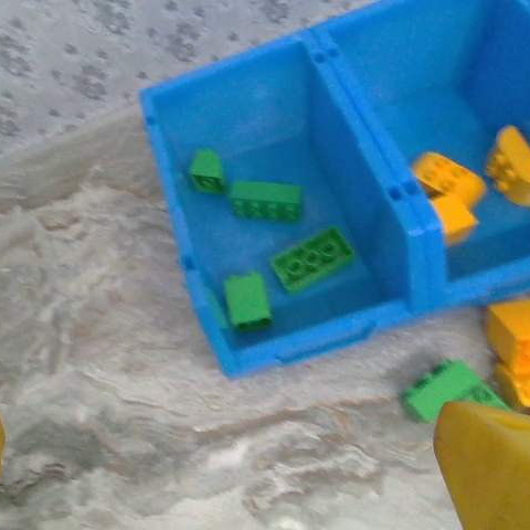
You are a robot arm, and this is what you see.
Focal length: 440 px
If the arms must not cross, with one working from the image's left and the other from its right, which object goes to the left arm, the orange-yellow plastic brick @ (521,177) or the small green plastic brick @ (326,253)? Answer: The small green plastic brick
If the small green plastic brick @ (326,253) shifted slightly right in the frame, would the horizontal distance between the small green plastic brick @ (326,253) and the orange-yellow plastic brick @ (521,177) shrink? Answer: Yes
